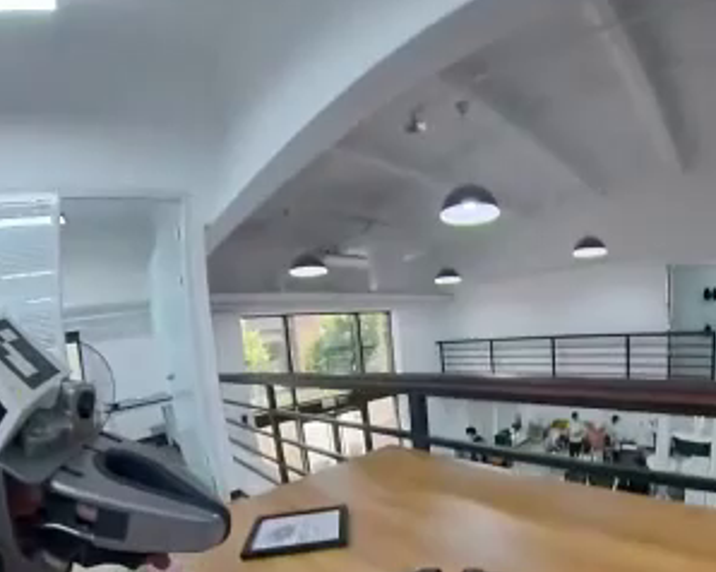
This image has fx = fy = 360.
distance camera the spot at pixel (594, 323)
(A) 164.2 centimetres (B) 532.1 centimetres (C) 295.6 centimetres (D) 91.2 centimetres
B

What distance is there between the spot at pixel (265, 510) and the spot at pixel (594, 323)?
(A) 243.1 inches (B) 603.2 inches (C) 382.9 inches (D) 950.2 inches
A

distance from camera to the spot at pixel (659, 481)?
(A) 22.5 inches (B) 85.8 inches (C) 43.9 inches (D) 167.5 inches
A

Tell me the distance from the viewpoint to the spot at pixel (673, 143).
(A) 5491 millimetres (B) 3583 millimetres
B

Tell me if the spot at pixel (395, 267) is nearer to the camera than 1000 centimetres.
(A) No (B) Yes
B

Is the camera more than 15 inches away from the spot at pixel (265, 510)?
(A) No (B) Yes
B

